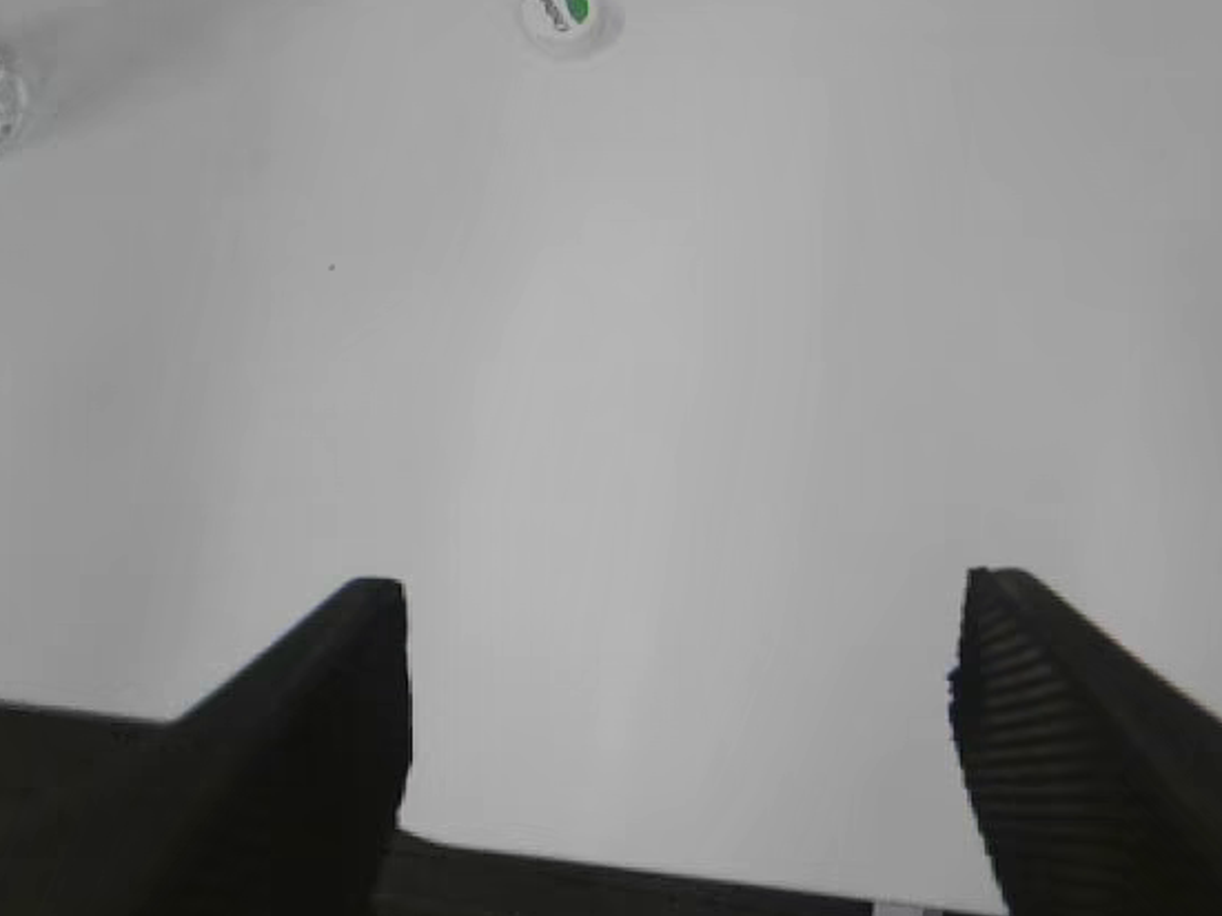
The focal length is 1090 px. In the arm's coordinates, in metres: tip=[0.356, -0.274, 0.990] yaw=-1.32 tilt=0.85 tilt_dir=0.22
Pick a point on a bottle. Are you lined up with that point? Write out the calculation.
Bottle: at (3, 80)
Where the gripper would land if lowered straight down: (650, 819)
Error right in the image ≈ -0.242 m
Error up in the image ≈ 0.261 m
Image right, in the arm's axes = (cos(yaw), sin(yaw)) = (cos(-1.32), sin(-1.32)) = (0.248, -0.969)
Image up, in the arm's axes = (-sin(yaw), cos(yaw)) = (0.969, 0.248)
Move = error right × image right + error up × image up = -0.242 × (0.248, -0.969) + 0.261 × (0.969, 0.248) = (0.193, 0.299) m
Target = tip + move = (0.356, -0.274) + (0.193, 0.299) = (0.549, 0.025) m
Length of the move = √(0.193² + 0.299²) = 0.356 m
Lined up (within 0.02 m)? 0.356 ≥ 0.02, so no
